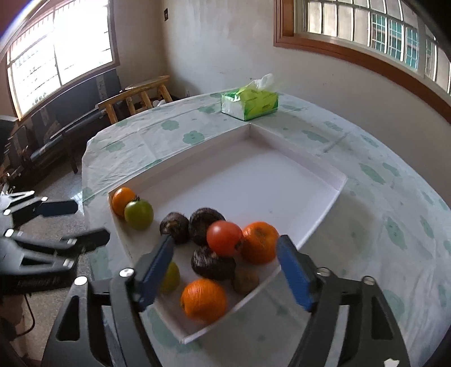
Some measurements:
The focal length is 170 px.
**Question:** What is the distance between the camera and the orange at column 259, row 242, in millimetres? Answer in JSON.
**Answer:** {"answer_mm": 147}

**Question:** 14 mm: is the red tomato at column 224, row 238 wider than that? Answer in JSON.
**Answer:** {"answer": true}

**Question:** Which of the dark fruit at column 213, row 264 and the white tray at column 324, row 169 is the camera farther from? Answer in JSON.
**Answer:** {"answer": "white tray"}

